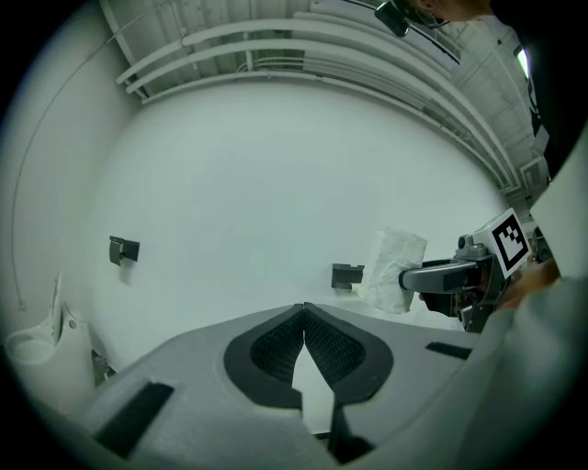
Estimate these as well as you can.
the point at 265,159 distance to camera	64.2 cm.
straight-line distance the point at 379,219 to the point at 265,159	64.9 cm.
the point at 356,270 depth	49.4 cm.
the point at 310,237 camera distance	57.8 cm.
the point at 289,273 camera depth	54.2 cm.
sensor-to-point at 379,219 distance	62.2 cm.
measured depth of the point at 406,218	64.0 cm.
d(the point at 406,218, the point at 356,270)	46.1 cm.
